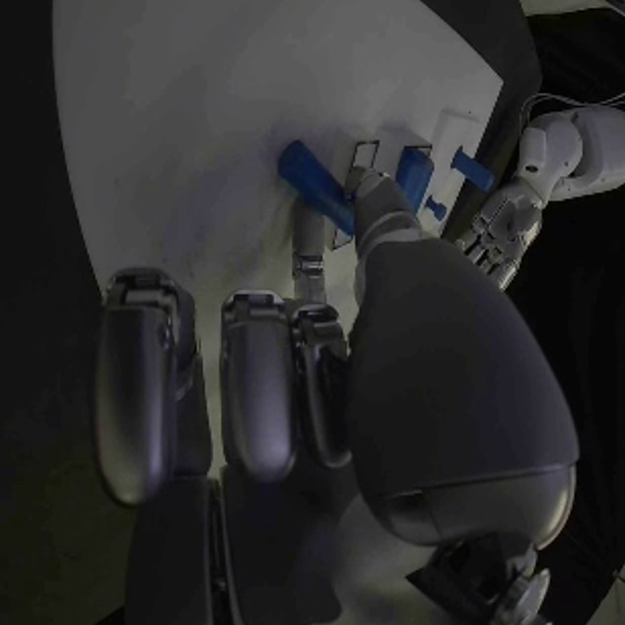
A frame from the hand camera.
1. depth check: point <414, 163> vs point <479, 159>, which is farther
point <479, 159>
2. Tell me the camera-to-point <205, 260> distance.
0.117m
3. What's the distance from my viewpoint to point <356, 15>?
0.090m
